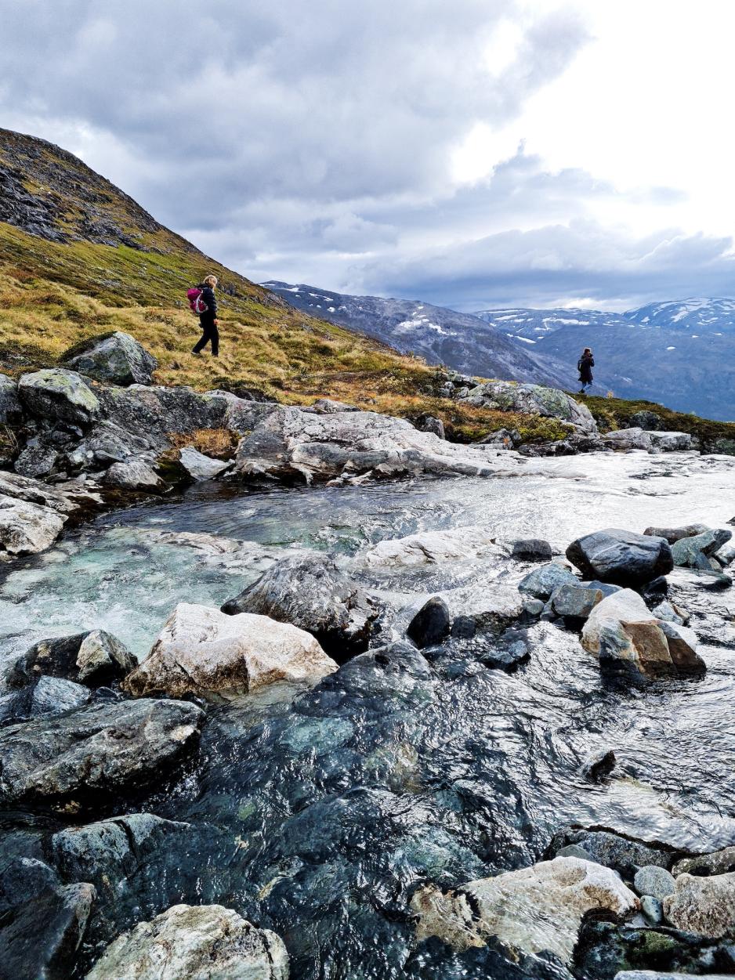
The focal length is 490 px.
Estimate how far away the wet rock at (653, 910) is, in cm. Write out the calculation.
Edges: (649, 895), (655, 926)
Actual size ≈ 24.9 cm
Size in pixels = √((655 - 649)² + (926 - 895)²) = 32 px
Distance from the camera = focal length × actual size / size in pixels = 490 × 24.9 / 32 = 381.3 cm
